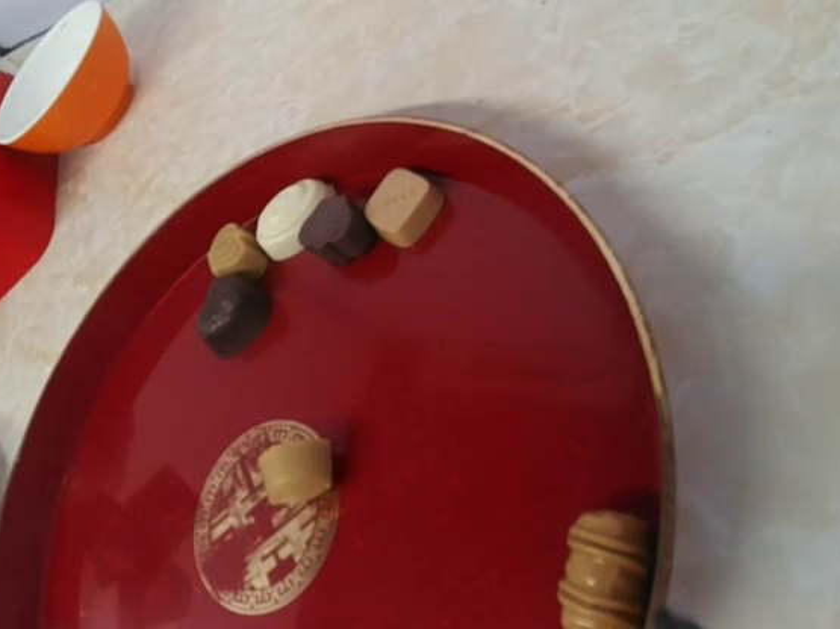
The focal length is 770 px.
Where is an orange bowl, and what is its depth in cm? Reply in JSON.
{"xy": [68, 96], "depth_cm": 45.8}
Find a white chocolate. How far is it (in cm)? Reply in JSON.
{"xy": [294, 204], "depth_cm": 31.3}
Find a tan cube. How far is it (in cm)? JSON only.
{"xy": [404, 204], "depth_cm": 27.8}
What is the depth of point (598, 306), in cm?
22.0
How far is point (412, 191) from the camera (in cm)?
27.8
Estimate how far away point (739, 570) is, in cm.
16.6
